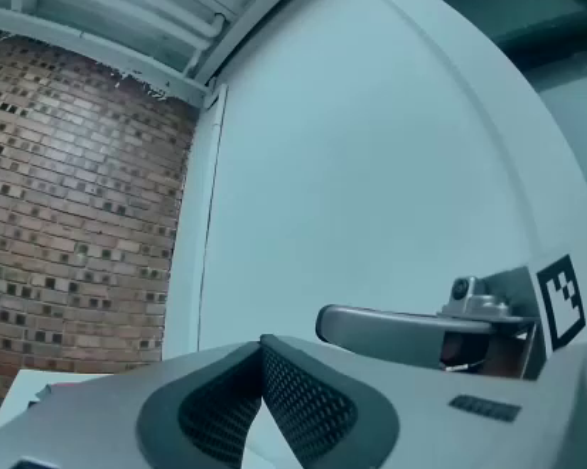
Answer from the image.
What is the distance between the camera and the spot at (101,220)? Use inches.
About 31.7 inches from the camera.

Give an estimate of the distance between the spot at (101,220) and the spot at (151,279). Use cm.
That's roughly 39.9 centimetres.

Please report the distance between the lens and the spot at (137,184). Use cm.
The spot at (137,184) sits about 98.9 centimetres away.

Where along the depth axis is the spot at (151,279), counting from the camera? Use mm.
954 millimetres or so.

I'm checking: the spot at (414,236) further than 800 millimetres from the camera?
No.

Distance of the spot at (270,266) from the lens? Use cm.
57.8 centimetres from the camera.

